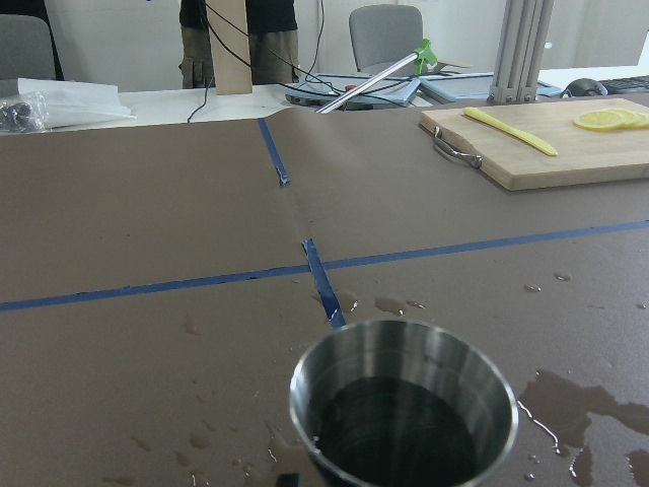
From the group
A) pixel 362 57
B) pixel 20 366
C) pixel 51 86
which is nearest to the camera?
pixel 20 366

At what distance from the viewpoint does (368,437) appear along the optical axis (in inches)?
6.61

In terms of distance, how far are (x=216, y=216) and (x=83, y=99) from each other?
2.580 ft

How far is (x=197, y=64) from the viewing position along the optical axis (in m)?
1.540

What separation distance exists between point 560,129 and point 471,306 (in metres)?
0.379

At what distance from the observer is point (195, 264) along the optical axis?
0.361 meters

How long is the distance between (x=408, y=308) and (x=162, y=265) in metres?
0.187

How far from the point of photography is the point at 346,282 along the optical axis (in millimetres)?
339

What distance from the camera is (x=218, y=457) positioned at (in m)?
0.221

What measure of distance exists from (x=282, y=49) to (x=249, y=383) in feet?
4.911

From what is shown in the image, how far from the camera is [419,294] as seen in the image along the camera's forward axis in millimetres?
326

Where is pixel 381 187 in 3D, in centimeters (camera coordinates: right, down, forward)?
(5.8, -6.0, 47.9)

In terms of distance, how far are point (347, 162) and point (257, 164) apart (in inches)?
4.03

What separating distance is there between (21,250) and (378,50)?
2.117m

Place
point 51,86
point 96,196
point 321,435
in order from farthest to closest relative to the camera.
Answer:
point 51,86, point 96,196, point 321,435

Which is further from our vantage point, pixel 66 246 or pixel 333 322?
pixel 66 246

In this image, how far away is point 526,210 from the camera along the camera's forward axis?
432 millimetres

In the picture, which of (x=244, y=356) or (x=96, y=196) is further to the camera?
(x=96, y=196)

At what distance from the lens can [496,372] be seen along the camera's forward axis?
0.139 metres

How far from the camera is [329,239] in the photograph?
0.391 m

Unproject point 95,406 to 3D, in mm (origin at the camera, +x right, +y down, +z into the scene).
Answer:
(-120, 84, 247)

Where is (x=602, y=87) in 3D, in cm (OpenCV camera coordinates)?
(71.1, -40.6, 120.3)

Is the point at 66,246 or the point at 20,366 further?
the point at 66,246
